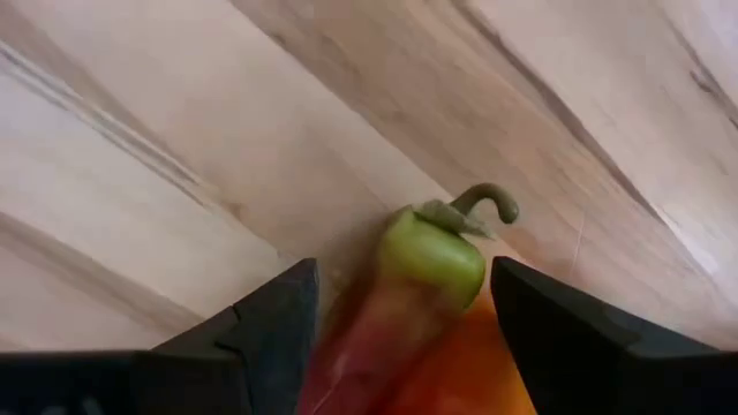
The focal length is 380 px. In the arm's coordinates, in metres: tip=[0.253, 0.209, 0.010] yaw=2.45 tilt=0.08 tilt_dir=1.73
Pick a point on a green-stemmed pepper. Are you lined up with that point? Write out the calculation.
Green-stemmed pepper: at (418, 277)
Where the gripper would land: (413, 271)
Error right in the picture ≈ 0.000 m
Error up in the picture ≈ 0.003 m
Picture right, in the arm's axes = (cos(yaw), sin(yaw)) = (cos(2.45), sin(2.45)) = (-0.770, 0.638)
Picture up, in the arm's axes = (-sin(yaw), cos(yaw)) = (-0.638, -0.770)
Move = error right × picture right + error up × picture up = 0.000 × (-0.770, 0.638) + 0.003 × (-0.638, -0.770) = (-0.002, -0.002) m
Target = tip + move = (0.253, 0.209) + (-0.002, -0.002) = (0.251, 0.207) m
Distance to move = √((-0.002)² + (-0.002)²) = 0.003 m
Lined up (within 0.02 m)? 0.003 < 0.02, so yes
